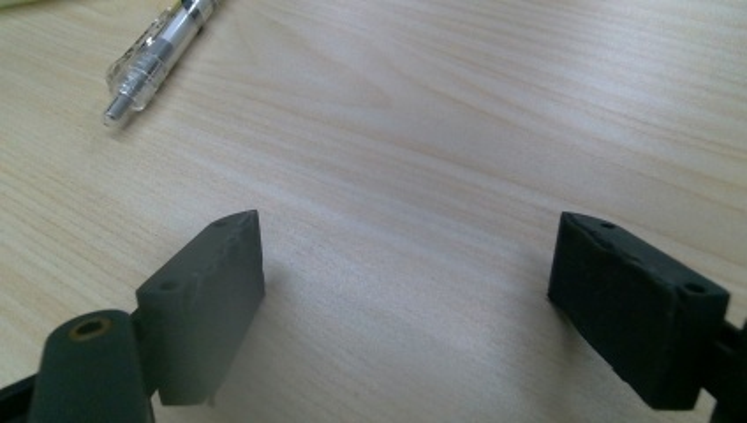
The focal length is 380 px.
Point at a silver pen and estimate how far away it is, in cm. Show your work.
Position in the image: (136, 74)
Edge pixels: (134, 42), (170, 68)
Apparent size = sqrt((170 - 134)**2 + (68 - 42)**2) = 44 px
True size ~ 1.5 cm
Depth = focal length * true size / apparent size = 380 * 1.5 / 44 = 13.0 cm
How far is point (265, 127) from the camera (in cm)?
13.1
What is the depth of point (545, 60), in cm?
14.6
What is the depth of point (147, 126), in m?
0.13
